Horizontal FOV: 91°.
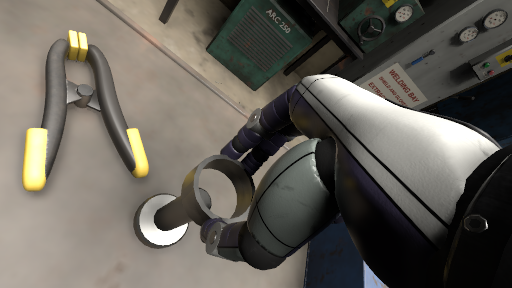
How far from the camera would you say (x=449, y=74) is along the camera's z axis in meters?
1.641

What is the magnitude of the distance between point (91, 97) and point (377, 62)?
1.866m

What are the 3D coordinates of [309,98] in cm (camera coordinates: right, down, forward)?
(2.3, -2.0, 10.8)

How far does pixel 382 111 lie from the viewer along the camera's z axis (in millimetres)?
75

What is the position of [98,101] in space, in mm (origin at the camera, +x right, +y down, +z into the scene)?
(-159, -43, 254)

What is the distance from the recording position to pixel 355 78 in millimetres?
1837

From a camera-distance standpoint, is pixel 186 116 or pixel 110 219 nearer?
pixel 110 219

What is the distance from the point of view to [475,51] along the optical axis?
1507 millimetres

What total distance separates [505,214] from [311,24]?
6.321 feet

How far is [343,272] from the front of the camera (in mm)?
302

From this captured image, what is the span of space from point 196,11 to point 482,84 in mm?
2387

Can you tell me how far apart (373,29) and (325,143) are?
1.609 meters

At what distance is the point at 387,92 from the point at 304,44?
0.723 meters

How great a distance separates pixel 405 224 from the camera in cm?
5.3

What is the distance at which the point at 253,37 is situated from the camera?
67.09 inches

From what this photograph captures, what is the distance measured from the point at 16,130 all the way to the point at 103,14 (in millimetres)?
178

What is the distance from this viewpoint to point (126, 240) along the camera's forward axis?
0.230m

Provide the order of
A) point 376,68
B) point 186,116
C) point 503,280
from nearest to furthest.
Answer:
point 503,280, point 186,116, point 376,68

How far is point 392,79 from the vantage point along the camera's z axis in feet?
5.769

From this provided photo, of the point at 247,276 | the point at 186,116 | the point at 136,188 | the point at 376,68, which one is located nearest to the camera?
the point at 136,188

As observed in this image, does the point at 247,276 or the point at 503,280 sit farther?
the point at 247,276

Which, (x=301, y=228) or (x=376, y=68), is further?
(x=376, y=68)

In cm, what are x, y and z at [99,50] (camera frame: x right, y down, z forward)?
(-16.2, -9.7, 26.1)
